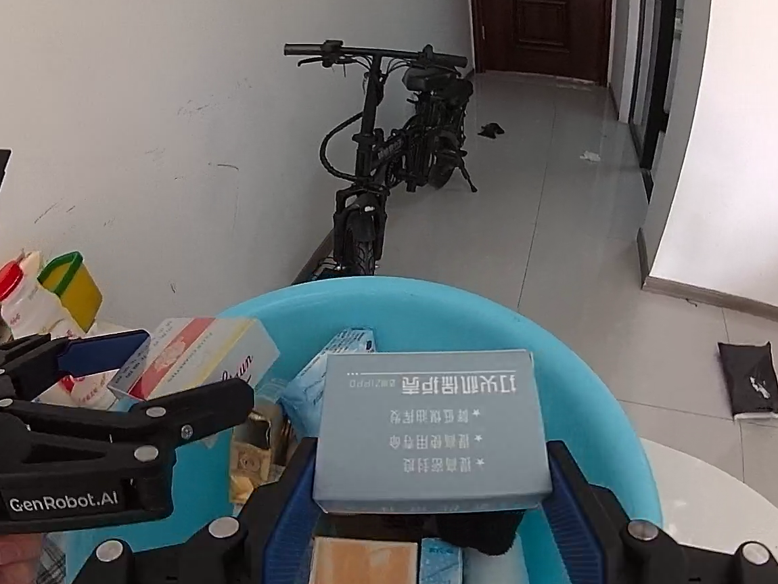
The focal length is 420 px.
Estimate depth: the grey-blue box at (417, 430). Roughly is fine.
Roughly 11 cm from the viewpoint.

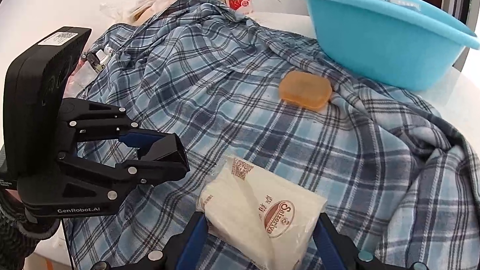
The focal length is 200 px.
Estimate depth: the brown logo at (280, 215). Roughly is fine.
Roughly 11 cm from the viewpoint.

